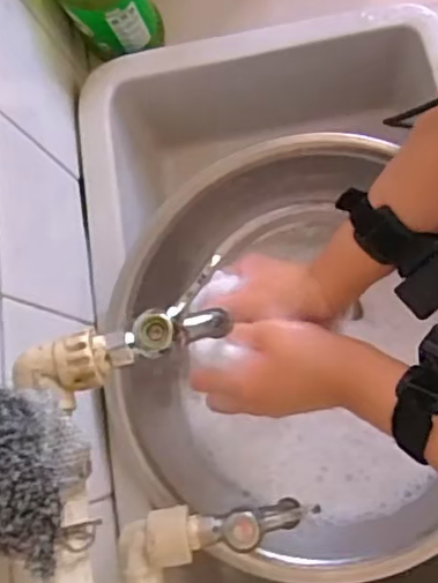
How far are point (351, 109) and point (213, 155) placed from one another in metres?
0.193

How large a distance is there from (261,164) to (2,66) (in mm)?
304

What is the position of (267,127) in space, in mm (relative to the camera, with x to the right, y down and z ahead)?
(64, -217, 818)

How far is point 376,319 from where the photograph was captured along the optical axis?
664 millimetres

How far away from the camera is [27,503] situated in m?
0.352

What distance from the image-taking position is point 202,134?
0.804m

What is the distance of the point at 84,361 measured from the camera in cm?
41.9

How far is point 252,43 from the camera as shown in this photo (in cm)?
67.3

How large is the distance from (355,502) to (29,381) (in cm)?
37.1

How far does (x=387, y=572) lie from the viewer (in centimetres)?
60.1

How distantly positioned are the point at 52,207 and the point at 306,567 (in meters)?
0.388

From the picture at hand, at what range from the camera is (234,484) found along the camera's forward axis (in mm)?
677

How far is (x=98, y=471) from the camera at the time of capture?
63.2 cm

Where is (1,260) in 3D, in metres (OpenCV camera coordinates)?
(-0.154, -0.029, 0.499)

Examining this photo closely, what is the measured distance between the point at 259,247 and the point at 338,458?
0.740 ft

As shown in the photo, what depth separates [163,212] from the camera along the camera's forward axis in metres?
0.601

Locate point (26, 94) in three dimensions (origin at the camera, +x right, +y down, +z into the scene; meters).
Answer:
(-0.207, -0.219, 0.709)
